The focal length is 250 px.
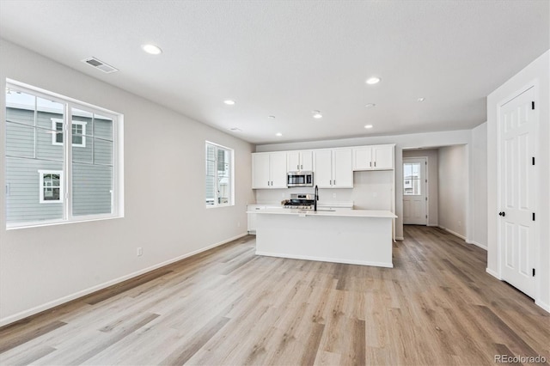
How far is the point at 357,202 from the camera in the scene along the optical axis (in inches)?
260

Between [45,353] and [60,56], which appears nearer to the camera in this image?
[45,353]

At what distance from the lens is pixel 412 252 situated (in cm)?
494

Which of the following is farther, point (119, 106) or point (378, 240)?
point (378, 240)

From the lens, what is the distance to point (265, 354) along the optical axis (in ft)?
6.28

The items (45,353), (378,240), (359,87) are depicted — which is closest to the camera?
(45,353)

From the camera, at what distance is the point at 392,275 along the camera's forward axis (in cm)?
365

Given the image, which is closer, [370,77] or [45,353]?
[45,353]

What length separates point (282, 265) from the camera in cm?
421

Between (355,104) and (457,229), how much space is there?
4888 millimetres

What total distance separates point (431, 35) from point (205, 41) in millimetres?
2070

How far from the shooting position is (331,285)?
3287mm

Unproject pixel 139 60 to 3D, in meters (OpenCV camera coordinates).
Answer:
(-1.47, -1.33, 2.68)

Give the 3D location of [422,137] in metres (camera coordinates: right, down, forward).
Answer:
(3.66, -1.12, 6.11)

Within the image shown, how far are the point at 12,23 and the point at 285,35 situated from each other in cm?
233

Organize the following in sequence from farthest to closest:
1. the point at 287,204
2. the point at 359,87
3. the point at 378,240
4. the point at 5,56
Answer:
the point at 287,204 > the point at 378,240 > the point at 359,87 > the point at 5,56

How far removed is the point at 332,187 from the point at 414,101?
3.04m

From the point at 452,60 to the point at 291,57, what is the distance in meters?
1.74

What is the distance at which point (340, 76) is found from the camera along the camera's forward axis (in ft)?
9.98

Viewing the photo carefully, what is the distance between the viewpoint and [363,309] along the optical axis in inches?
103

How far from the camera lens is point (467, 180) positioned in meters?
5.73

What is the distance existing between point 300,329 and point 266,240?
260cm

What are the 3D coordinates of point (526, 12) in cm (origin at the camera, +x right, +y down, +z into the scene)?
(198, -135, 194)
